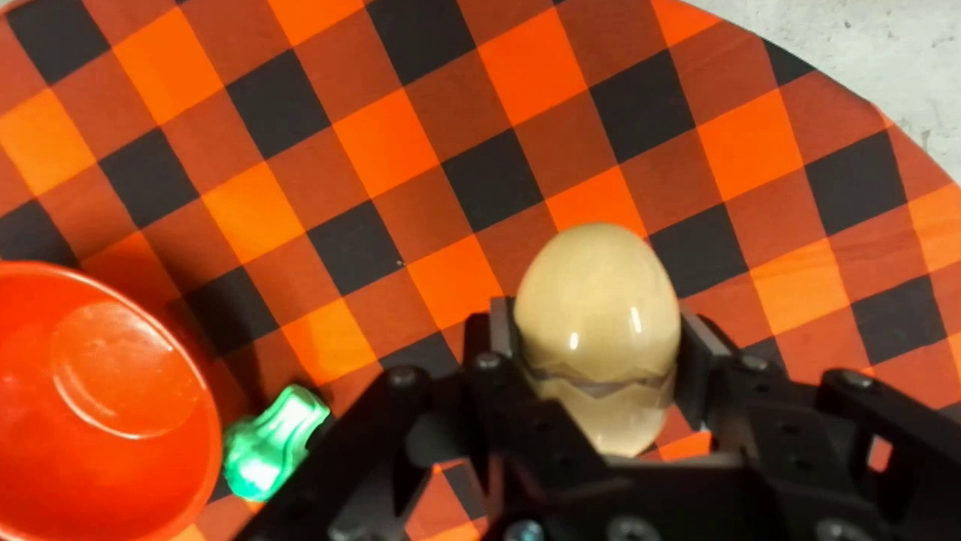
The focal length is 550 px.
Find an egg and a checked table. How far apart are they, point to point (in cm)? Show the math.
Egg: at (597, 285), depth: about 13.6 cm
Checked table: at (450, 113), depth: about 27.8 cm
Offset across the image: about 9.5 cm
Depth offset = 27.8 - 13.6 = 14.2 cm
Straight-line distance = sqrt(offset across the image^2 + depth offset^2) = sqrt(9.5^2 + 14.2^2) = 17.1 cm
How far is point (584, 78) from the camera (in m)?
0.271
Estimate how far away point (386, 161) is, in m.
0.285
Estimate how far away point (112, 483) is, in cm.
32.1
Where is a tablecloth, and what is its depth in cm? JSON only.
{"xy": [383, 146], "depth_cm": 28.3}
